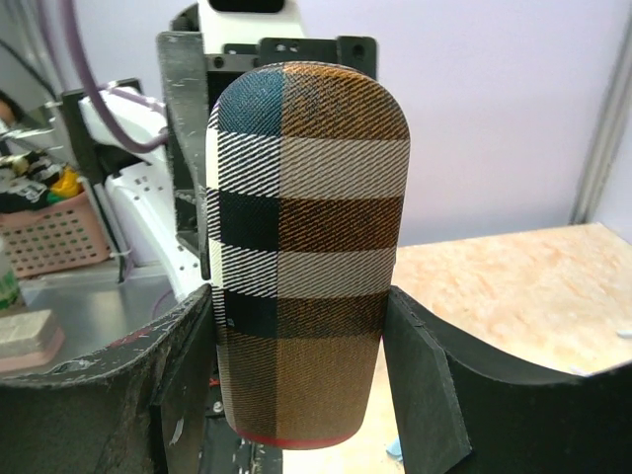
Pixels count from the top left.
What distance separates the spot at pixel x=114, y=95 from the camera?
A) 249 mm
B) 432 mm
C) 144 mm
B
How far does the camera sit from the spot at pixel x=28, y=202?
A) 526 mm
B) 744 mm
B
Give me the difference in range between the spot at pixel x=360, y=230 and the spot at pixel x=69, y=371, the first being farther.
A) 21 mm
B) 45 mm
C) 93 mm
B
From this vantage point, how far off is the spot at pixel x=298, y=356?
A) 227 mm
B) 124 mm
B
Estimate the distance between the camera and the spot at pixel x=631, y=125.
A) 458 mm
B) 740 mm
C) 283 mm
B
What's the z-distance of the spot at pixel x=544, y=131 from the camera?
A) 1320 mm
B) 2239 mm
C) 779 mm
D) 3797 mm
C
